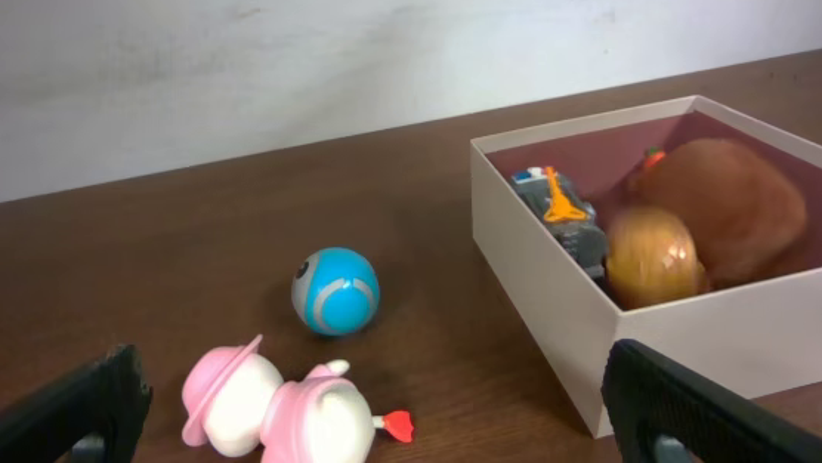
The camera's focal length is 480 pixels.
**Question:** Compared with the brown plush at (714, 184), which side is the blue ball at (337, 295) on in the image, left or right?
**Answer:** left

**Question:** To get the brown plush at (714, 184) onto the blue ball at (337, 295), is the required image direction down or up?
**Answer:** down

